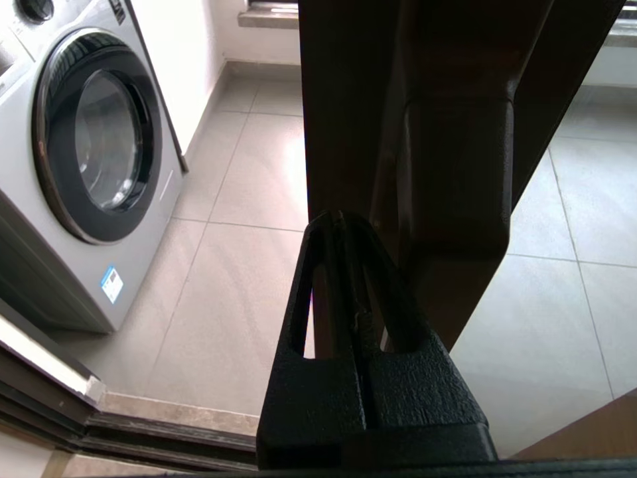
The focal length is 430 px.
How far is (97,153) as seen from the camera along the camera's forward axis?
1.005 m

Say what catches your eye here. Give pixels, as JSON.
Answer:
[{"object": "black bar handle", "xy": [456, 186]}, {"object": "stile", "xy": [346, 112]}]

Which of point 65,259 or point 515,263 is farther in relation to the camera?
point 515,263

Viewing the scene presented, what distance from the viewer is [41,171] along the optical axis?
2.663 ft

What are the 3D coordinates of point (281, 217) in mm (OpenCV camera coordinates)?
(-135, -75, 1479)

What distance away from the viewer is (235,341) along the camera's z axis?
121.4cm

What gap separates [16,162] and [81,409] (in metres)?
0.637

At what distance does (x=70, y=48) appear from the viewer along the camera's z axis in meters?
0.844

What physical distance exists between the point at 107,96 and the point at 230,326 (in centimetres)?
69.2

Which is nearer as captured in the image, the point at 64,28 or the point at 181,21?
the point at 64,28

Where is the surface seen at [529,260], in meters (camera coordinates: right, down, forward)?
(0.675, 0.070, 1.383)

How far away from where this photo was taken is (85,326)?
1.182m

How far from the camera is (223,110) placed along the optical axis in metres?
1.803

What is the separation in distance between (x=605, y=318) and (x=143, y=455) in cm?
129.5

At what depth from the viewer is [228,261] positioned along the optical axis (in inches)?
53.71

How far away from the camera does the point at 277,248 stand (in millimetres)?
1400

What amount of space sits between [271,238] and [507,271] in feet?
2.531
